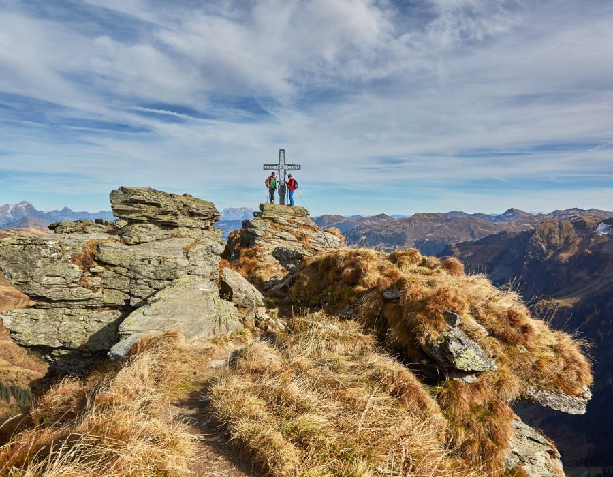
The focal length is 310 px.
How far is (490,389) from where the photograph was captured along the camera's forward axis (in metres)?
11.1

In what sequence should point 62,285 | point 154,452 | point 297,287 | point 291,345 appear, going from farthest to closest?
point 297,287 → point 62,285 → point 291,345 → point 154,452

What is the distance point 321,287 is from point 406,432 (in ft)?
39.3

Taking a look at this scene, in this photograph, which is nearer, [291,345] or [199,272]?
[291,345]

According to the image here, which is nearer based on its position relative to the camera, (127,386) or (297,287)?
(127,386)

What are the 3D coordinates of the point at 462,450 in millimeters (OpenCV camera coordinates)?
(4789, 6529, 9414)

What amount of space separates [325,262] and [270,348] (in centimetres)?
950

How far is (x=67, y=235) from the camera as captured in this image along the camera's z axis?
1730cm

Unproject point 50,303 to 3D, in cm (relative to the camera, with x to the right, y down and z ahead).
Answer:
(-1281, 326, 1533)

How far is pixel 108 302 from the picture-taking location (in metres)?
15.7

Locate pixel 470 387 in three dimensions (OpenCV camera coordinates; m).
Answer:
(5.84, 5.30, 10.90)

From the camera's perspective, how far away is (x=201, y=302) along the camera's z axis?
1523 cm

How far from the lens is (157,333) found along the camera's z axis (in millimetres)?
12773

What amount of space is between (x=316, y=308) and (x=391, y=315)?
5.12 meters

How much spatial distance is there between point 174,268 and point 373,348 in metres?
11.2

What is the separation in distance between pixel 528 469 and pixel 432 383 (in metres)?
3.41

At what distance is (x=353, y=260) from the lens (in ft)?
62.6

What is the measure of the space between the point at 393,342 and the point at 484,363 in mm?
3419

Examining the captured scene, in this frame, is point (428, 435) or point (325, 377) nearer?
point (428, 435)

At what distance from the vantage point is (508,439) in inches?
391

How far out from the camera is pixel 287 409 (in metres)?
7.81

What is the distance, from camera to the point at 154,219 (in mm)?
21062

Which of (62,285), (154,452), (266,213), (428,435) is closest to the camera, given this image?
(154,452)
